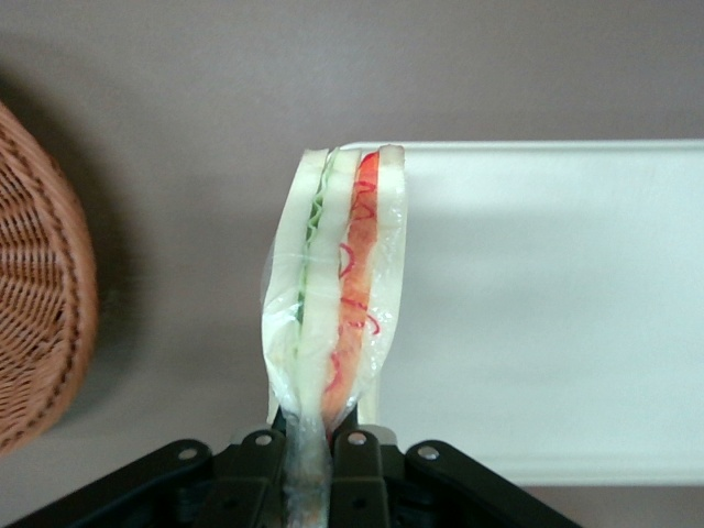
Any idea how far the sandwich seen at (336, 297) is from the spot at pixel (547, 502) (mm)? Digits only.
336
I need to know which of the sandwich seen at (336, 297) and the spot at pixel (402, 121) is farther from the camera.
spot at pixel (402, 121)
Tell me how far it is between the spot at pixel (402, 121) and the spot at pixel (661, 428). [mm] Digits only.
315
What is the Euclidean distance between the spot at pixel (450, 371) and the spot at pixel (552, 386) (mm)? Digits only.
81
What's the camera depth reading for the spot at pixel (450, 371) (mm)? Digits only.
325
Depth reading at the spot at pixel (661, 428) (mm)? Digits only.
338
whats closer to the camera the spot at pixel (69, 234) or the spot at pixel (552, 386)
spot at pixel (69, 234)
